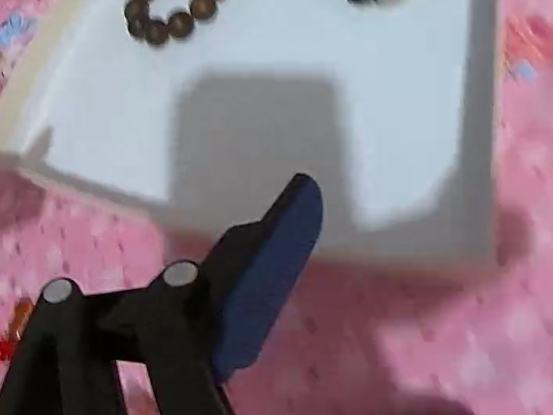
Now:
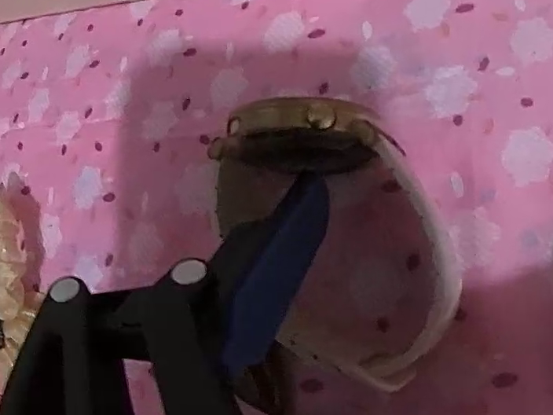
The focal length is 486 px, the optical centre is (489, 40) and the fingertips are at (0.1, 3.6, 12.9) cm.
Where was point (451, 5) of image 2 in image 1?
[541, 327]
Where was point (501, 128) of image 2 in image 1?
out of view
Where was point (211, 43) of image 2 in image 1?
[330, 321]
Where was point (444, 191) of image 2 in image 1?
out of view
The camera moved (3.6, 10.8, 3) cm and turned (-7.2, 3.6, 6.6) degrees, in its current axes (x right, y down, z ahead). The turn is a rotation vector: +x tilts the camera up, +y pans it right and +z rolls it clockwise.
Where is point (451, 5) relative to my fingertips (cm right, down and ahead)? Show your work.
In image 1: (541, 327)
Lens distortion: too large to triangulate
Depth by eye ≈ 16.5 cm
Right of the camera = (x - centre x) × depth / focal length = (451 - 489) × 16.5 / 486 = -1.3 cm
Down from the camera = (y - centre y) × depth / focal length = (5 - 40) × 16.5 / 486 = -1.2 cm
From the fingertips = (right, down, depth) - fingertips = (-1.3, -1.2, 16.5) - (0.1, 3.6, 12.9) = (-1.4, -4.8, 3.6) cm
Is that point where the fingertips would close? no
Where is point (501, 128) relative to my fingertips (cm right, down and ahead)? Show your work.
In image 1: out of view, so can't triangulate
Depth by eye ≈ 14.0 cm
Right of the camera = (x - centre x) × depth / focal length = (501 - 489) × 14.0 / 486 = 0.3 cm
Down from the camera = (y - centre y) × depth / focal length = (128 - 40) × 14.0 / 486 = 2.5 cm
From the fingertips = (right, down, depth) - fingertips = (0.3, 2.5, 14.0) - (0.1, 3.6, 12.9) = (0.2, -1.1, 1.1) cm
Is that point where the fingertips would close? maybe
